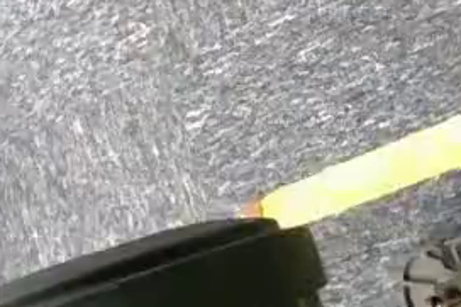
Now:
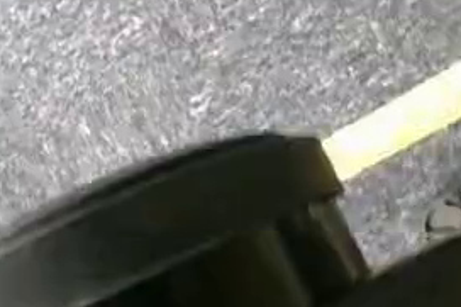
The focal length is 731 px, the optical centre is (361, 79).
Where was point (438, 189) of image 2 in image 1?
[421, 238]
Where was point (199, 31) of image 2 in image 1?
[204, 47]
